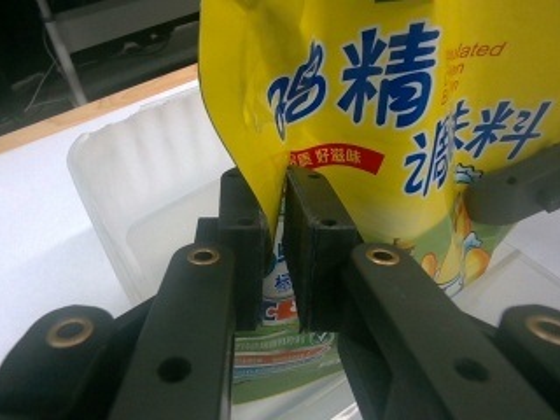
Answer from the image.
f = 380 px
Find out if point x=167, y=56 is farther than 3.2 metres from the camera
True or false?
False
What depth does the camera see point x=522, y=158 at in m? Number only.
0.13
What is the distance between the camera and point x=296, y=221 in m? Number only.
0.09
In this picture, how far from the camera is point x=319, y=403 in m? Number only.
0.18
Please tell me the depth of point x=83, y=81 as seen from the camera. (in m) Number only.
1.68
